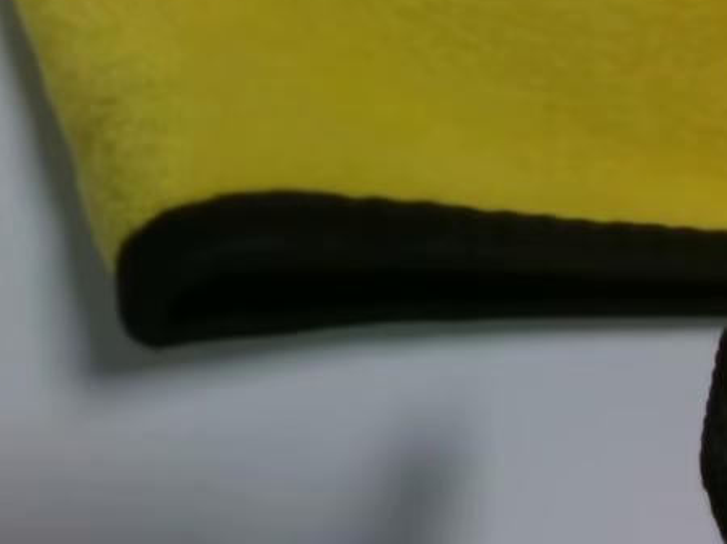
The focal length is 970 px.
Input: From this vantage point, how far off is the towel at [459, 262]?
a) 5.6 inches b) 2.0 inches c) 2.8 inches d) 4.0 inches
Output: a
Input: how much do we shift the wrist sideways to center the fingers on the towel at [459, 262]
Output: 0.8 inches to the right.
